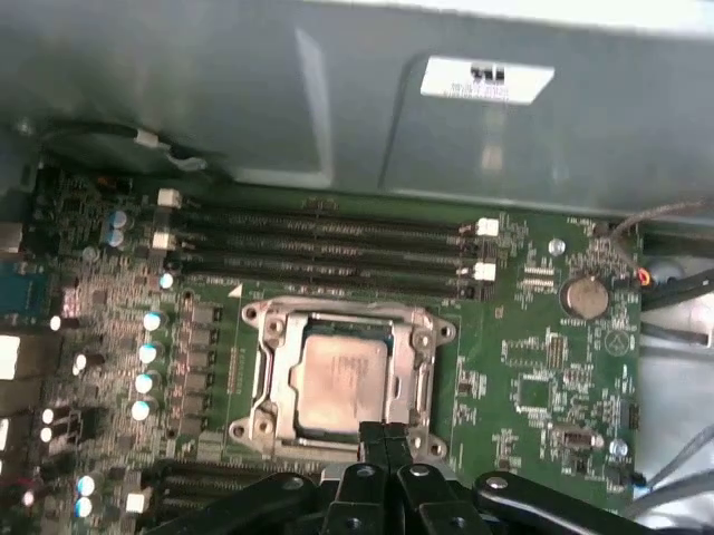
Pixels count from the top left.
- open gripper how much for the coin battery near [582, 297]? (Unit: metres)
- 0.022 metres.
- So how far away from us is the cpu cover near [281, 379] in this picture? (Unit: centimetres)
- 20.4 centimetres.
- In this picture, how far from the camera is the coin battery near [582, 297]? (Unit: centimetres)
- 21.1 centimetres.
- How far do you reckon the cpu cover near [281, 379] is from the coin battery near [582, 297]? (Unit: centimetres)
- 14.8 centimetres.
